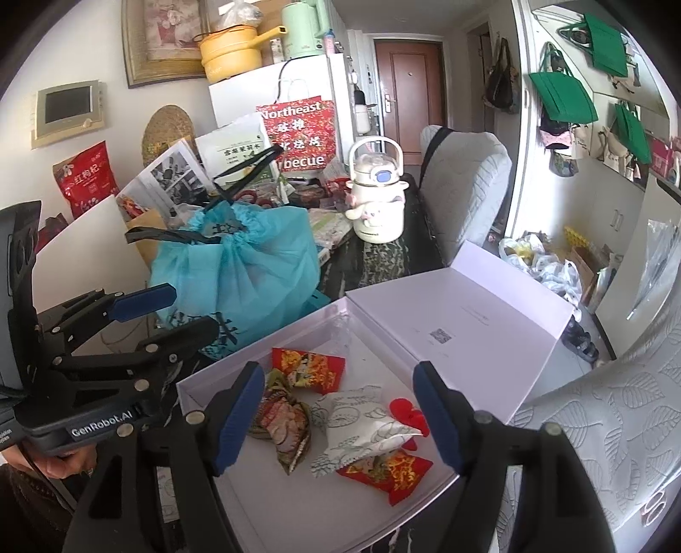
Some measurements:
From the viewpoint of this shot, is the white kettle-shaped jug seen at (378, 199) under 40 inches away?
yes
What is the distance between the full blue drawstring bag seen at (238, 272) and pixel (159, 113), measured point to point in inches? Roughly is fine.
22
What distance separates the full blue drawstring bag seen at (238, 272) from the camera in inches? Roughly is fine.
10
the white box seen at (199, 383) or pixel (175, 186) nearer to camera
white box seen at (199, 383)
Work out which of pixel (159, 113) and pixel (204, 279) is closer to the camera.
pixel (204, 279)
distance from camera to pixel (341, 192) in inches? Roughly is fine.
24
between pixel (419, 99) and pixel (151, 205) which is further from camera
pixel (419, 99)
